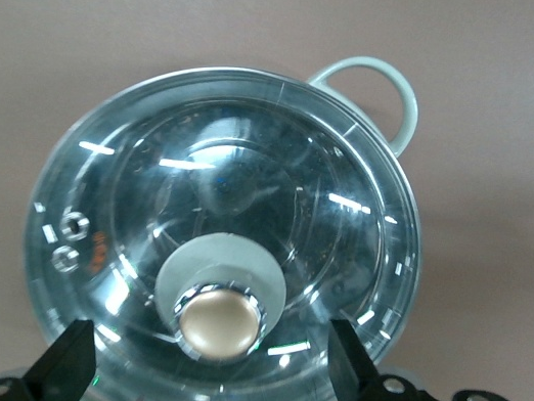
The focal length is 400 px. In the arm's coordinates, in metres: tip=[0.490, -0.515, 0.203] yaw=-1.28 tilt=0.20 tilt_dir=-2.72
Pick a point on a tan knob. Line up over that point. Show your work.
Tan knob: pixel (219, 322)
Spot straight below the gripper: (213, 309)
Gap right in the image ≈ 0.002 m
Gap up in the image ≈ -0.006 m
Image right, in the arm's axes = (cos(yaw), sin(yaw)) = (cos(-1.28), sin(-1.28)) = (0.287, -0.958)
Image up, in the arm's axes = (-sin(yaw), cos(yaw)) = (0.958, 0.287)
Move = gap right × image right + gap up × image up = 0.002 × (0.287, -0.958) + (-0.006) × (0.958, 0.287) = (-0.005, -0.004) m
Target = tip + move = (0.490, -0.515) + (-0.005, -0.004) = (0.485, -0.519) m
Length of the move = √((-0.005)² + (-0.004)²) = 0.006 m
Lined up before the move (within 0.02 m)? 0.006 < 0.02, so yes
